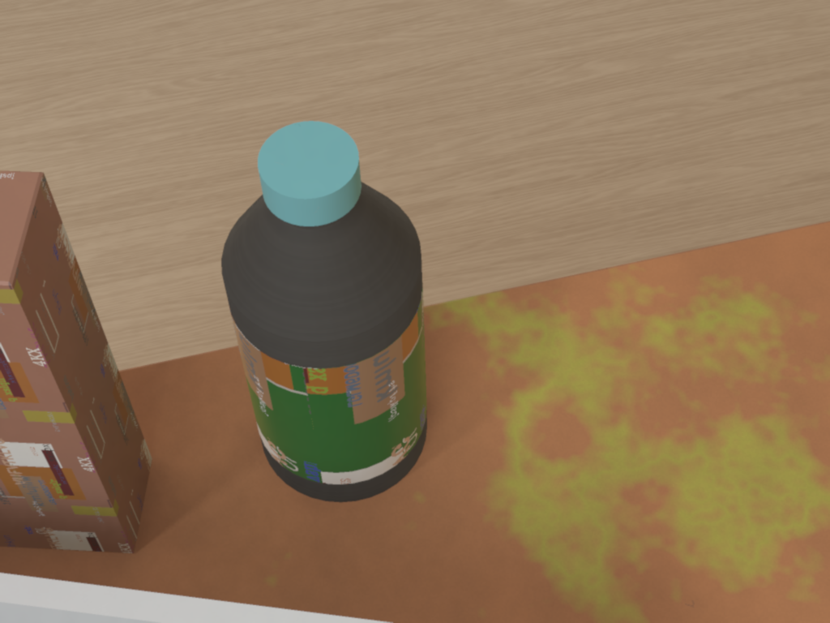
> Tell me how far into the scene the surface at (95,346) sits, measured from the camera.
17.9 inches
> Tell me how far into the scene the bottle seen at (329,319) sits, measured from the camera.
17.0 inches
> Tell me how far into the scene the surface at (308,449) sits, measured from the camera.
19.5 inches
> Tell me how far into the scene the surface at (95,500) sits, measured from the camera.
19.0 inches
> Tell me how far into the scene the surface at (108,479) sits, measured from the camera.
18.8 inches
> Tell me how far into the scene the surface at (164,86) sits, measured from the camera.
59.7 inches
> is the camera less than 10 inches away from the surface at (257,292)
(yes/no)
No
